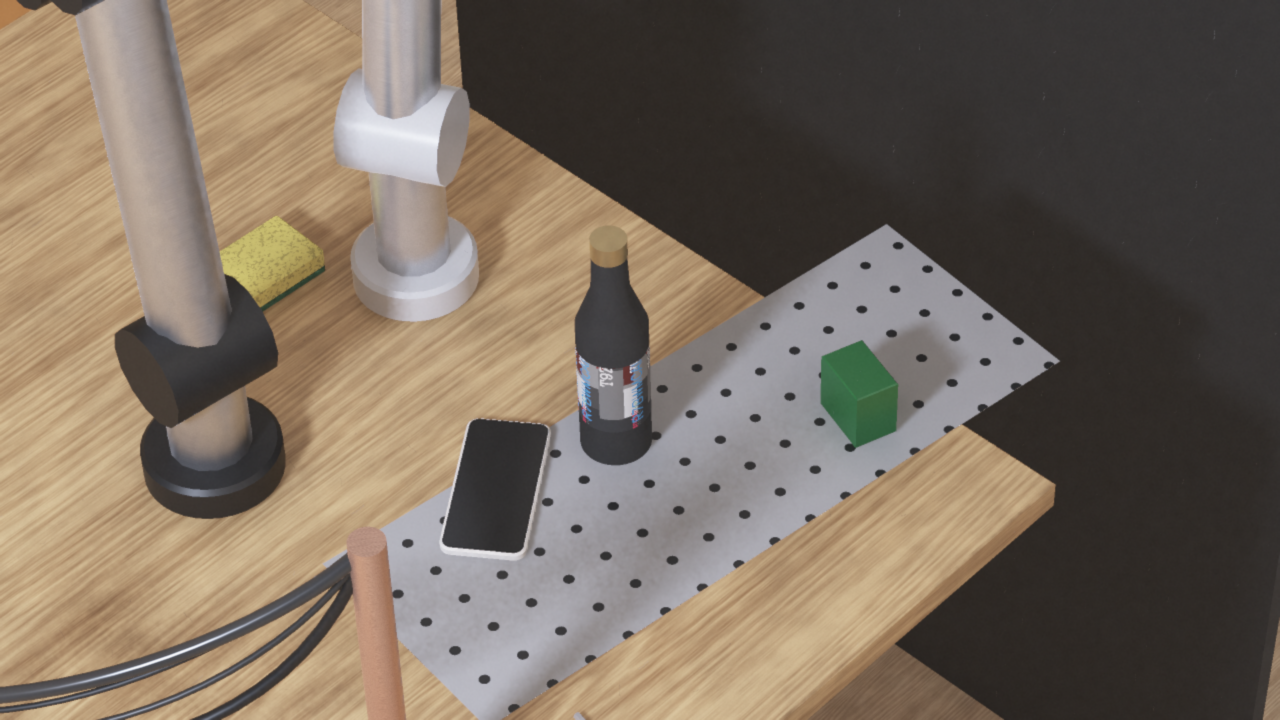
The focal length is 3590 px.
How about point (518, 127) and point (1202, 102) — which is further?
point (518, 127)

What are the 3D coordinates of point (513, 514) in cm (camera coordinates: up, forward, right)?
(-12.5, 290.9, -10.3)

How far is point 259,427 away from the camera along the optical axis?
2.946 meters

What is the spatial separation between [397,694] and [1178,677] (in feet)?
4.163

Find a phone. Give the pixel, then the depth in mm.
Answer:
(495, 489), 2928 mm

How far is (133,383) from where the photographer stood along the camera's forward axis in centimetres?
287.0

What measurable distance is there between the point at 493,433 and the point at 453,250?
19.7cm

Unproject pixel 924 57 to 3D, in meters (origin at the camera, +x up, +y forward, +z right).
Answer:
(0.283, 3.350, 0.266)

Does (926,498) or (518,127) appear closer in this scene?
(926,498)

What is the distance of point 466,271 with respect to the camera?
3.070 metres

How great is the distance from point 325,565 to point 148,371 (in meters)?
0.214

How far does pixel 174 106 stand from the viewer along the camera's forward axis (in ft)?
8.773

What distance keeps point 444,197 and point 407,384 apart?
16.1 centimetres

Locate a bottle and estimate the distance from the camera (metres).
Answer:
[612,357], 2.863 metres

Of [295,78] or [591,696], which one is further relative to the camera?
[295,78]

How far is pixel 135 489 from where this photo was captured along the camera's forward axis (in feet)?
9.674

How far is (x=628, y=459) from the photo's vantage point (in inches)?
116.24

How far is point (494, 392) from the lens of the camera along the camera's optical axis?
3.016 metres

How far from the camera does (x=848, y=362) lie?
2.949m
